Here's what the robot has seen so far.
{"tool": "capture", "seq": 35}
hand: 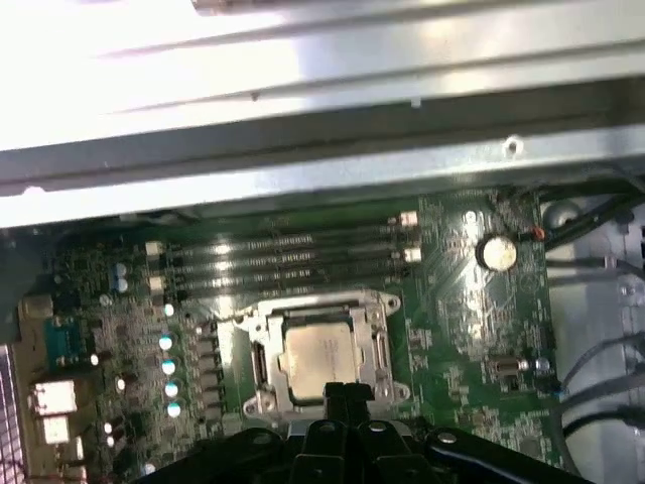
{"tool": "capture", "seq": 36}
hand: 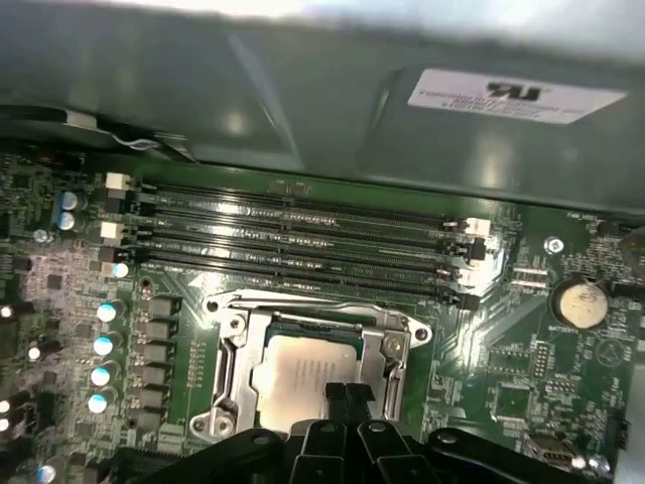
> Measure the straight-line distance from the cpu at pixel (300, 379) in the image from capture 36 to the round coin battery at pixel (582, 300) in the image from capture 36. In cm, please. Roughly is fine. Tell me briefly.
Somewhere around 13 cm.
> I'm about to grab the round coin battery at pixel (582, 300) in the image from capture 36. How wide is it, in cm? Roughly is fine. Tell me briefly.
Best guess: 2 cm.
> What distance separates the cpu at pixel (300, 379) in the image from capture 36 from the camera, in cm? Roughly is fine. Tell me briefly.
Somewhere near 18 cm.
